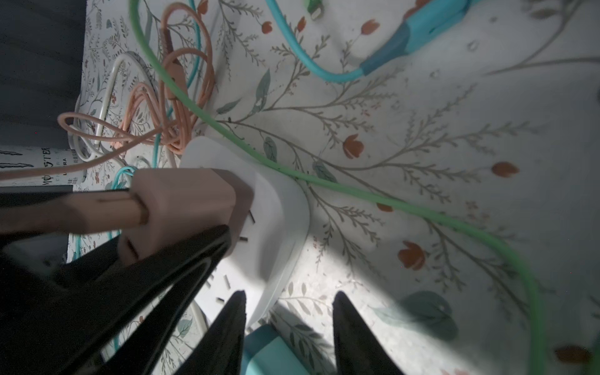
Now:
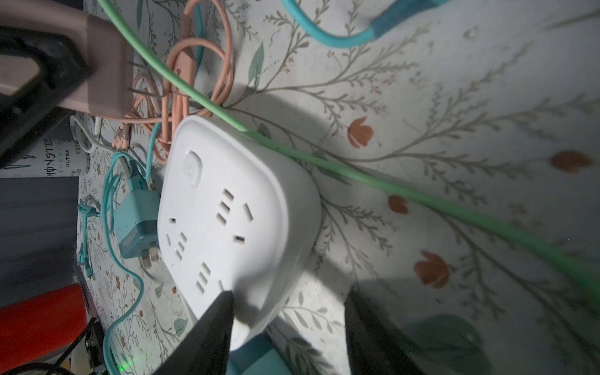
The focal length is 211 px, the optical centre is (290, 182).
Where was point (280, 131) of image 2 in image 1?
[285, 144]
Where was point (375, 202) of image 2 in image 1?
[366, 204]
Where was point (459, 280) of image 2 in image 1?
[432, 262]
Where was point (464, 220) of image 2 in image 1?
[434, 215]
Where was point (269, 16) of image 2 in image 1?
[275, 47]
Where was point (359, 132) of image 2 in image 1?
[352, 146]
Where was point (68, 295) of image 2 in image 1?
hidden
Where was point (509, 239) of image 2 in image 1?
[466, 228]
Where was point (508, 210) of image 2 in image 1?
[465, 206]
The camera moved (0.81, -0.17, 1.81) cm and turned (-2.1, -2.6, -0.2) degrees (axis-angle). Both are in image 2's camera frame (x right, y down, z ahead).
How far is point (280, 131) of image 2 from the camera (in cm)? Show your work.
In image 1: (285, 144)
Lens distortion: small
Without the rotation = (285, 144) rotated by (2.1, 2.6, 0.2) degrees = (295, 136)
Disparity in x = 295 − 280 = 15 px
Pixels from centre = 295 − 290 = 5 px
Depth = (focal length × move right − pixels from centre × move ahead) / disparity = (211 × 0.81 − 5 × 1.81) / 15 = (170.91 − 9.05) / 15 = 161.86 / 15 = 10.8 cm
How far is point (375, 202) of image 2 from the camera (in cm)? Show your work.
In image 1: (366, 204)
Lens distortion: small
Without the rotation = (366, 204) rotated by (2.1, 2.6, 0.2) degrees = (377, 197)
Disparity in y = 197 − 202 = -5 px, too small to triangulate
Estimated depth ≈ 8.7 cm
